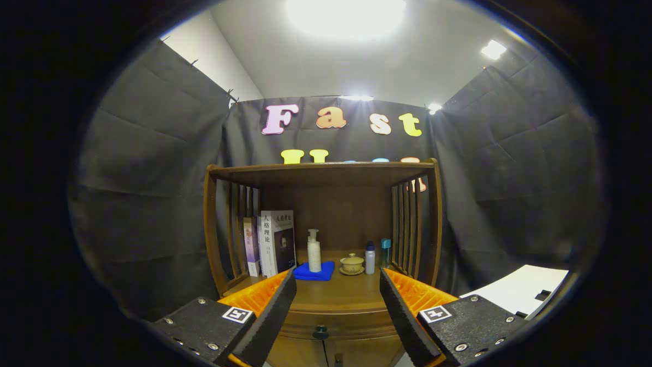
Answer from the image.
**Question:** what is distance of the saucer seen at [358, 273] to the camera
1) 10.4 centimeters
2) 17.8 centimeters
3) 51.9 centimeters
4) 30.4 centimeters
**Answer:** 3) 51.9 centimeters

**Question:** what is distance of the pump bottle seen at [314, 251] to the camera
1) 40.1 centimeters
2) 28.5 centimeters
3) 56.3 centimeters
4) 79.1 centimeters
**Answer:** 3) 56.3 centimeters

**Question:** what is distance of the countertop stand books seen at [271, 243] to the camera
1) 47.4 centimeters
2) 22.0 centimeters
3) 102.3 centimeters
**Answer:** 1) 47.4 centimeters

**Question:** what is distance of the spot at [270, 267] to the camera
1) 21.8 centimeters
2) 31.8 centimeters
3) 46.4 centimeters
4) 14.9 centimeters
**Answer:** 3) 46.4 centimeters

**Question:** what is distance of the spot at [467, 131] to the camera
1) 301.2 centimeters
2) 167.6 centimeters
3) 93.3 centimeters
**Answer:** 3) 93.3 centimeters

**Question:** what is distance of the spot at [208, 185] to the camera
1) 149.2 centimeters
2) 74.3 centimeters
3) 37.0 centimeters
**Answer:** 3) 37.0 centimeters

